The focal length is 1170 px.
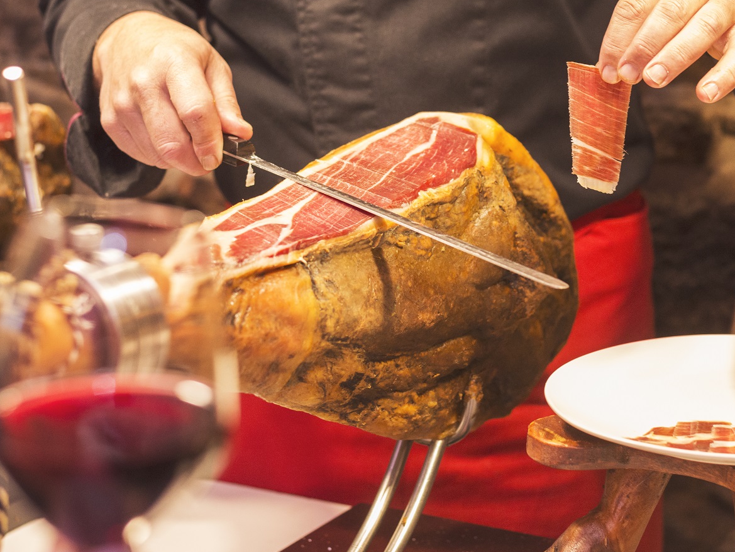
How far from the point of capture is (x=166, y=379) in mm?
548

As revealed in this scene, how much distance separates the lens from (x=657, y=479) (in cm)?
112

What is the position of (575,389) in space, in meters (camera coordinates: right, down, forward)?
(0.20, 0.11, 1.11)

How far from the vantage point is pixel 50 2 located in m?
1.77

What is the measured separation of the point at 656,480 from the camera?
1119 millimetres

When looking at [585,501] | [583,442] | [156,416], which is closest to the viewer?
[156,416]

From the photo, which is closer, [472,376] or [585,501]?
[472,376]

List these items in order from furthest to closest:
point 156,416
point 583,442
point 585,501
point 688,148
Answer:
point 688,148 → point 585,501 → point 583,442 → point 156,416

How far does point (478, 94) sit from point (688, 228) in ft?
2.69

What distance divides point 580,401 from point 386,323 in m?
0.22

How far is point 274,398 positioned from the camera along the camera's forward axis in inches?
47.1

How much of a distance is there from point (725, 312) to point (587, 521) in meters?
1.28

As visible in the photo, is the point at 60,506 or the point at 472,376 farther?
the point at 472,376

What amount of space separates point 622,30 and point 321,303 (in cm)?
42

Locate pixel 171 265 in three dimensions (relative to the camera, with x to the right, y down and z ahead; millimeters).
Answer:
(-95, -5, 574)

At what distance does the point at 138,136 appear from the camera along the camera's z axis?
1.40m

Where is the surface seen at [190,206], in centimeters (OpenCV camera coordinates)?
(-41, -16, 275)

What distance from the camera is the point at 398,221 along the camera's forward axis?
113 cm

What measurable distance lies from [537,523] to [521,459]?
0.09 metres

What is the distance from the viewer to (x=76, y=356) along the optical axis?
53 cm

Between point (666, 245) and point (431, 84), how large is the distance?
2.86ft

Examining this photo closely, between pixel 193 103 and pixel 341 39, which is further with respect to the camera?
pixel 341 39

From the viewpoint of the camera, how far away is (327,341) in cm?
118
